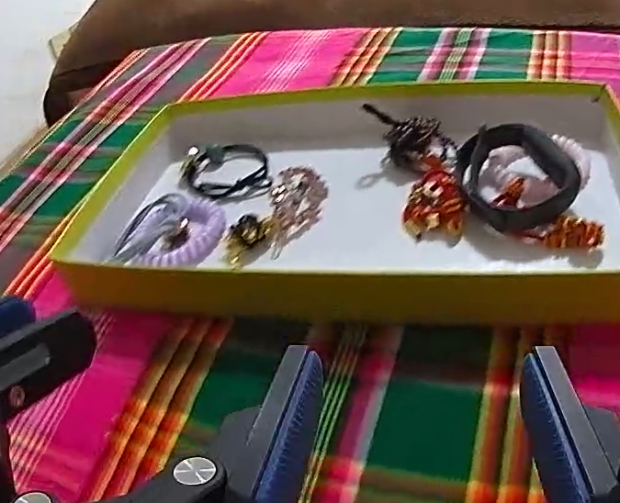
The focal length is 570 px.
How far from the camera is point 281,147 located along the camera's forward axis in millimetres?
346

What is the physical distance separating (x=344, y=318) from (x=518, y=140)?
131 millimetres

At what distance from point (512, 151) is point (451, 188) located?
5.5 centimetres

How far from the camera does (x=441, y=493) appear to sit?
17.3 centimetres

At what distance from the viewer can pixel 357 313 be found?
0.227 metres

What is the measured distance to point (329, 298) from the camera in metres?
0.224

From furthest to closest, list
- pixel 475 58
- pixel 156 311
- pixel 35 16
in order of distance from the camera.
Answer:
pixel 35 16 → pixel 475 58 → pixel 156 311

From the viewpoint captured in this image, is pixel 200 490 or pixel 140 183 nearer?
pixel 200 490

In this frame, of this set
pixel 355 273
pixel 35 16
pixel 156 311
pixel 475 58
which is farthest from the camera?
pixel 35 16

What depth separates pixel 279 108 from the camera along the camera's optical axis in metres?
0.342

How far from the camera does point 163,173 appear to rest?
1.175 feet

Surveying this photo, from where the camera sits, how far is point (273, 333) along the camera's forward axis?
24.2 centimetres

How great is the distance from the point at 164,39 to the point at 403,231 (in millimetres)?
703

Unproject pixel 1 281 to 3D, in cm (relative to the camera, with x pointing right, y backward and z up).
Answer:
(-19.3, -31.3, -2.0)

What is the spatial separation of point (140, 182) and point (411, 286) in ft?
0.657

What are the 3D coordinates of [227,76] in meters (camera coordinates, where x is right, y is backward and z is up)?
(-0.072, -0.454, 0.144)

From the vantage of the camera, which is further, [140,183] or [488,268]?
[140,183]

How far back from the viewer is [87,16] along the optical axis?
0.910 m

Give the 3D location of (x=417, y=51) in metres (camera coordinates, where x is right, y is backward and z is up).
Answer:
(0.080, -0.414, 0.155)

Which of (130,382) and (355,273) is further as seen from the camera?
(130,382)

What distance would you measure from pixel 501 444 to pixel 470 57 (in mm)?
306

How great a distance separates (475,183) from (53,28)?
1.691m

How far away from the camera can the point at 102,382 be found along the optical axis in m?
0.242
